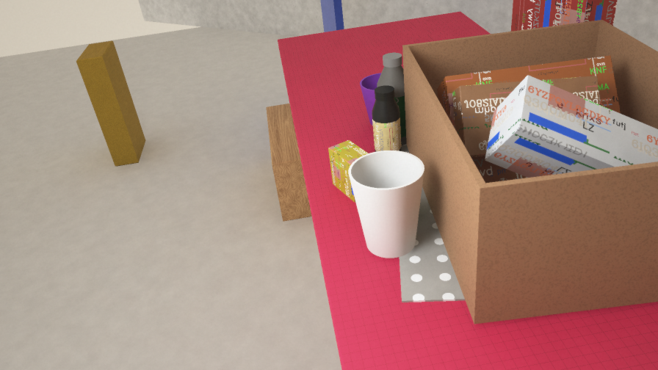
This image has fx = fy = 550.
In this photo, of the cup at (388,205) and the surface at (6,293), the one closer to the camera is the cup at (388,205).
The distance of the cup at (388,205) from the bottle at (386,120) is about 245 millimetres.
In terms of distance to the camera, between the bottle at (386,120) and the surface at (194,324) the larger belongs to the surface at (194,324).
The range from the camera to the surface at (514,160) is 577 millimetres.
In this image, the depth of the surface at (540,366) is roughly 524 millimetres.
